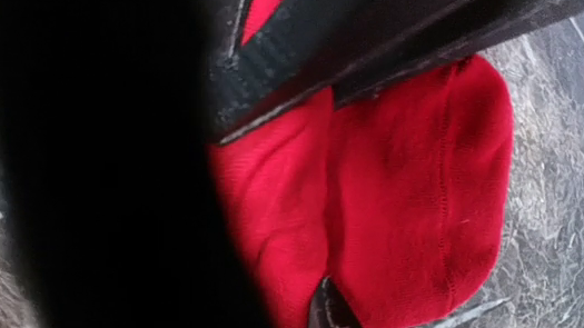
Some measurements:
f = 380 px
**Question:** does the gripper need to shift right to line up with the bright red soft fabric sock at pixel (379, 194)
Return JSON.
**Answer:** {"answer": true}

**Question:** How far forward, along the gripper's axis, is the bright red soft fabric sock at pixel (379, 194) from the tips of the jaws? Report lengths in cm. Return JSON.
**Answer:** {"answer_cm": 2.3}

